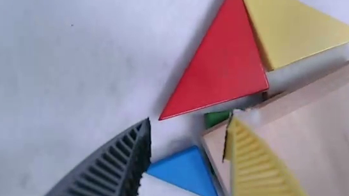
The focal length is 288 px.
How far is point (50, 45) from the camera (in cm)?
16.9
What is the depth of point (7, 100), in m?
0.163
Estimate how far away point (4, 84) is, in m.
0.164
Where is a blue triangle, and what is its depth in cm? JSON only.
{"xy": [187, 171], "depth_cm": 16.0}
